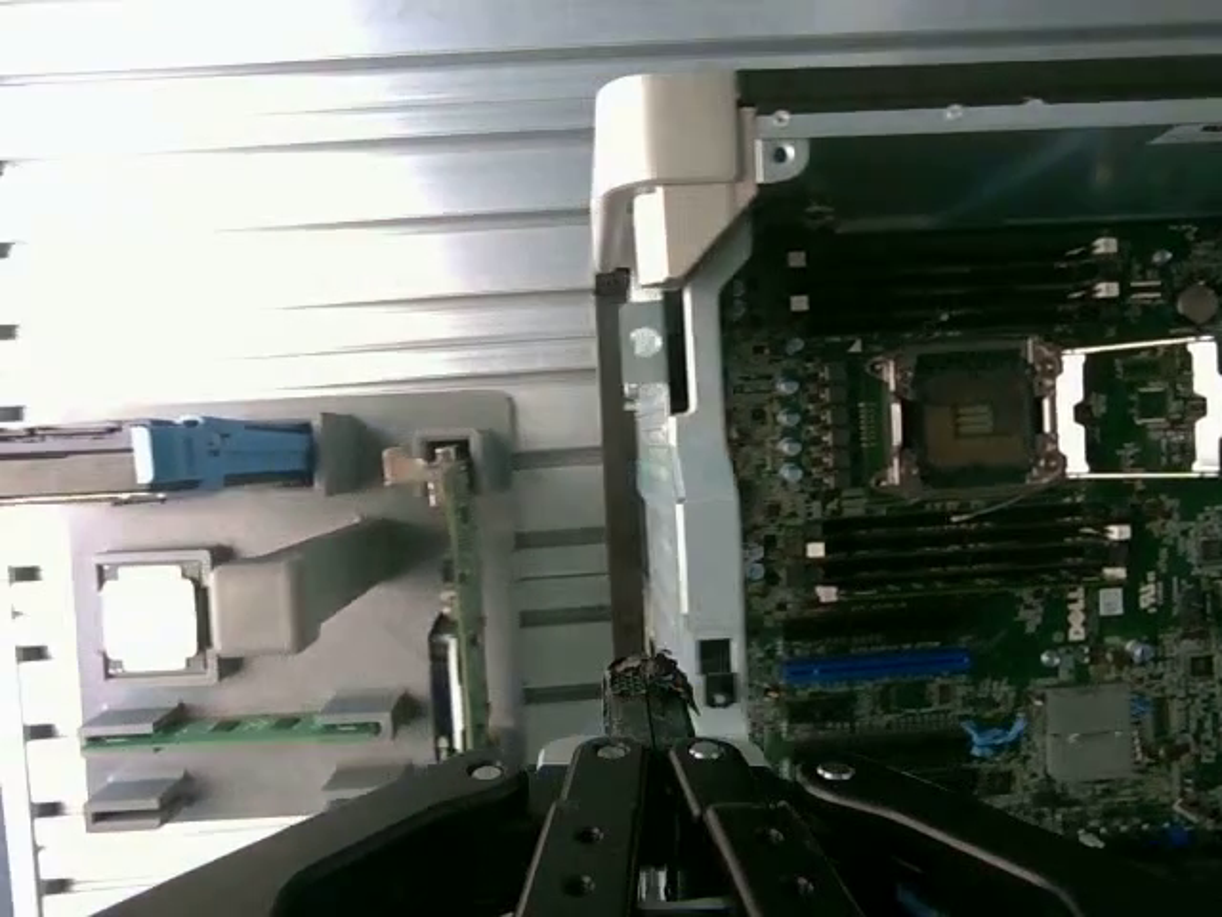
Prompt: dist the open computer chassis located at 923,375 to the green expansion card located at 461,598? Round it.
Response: About 24cm.

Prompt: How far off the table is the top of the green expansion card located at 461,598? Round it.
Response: About 8cm.

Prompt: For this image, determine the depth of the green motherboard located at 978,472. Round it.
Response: About 36cm.

